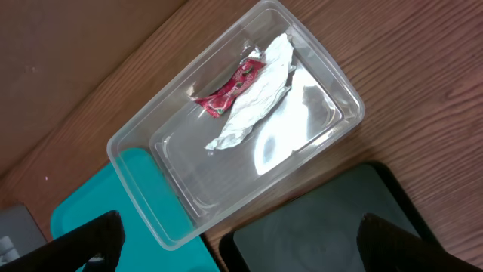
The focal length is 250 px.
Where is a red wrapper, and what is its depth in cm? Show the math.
Location: (215, 103)
Opposite edges: (205, 109), (264, 64)
Span in pixels = √((264 − 205)² + (109 − 64)²) = 74 px
True span ≈ 11.8 cm
Distance = focal length × true span / span in pixels = 250 × 11.8 / 74 = 39.9 cm
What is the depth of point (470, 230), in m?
0.317
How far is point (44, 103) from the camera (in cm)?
46.6
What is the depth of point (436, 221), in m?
0.328
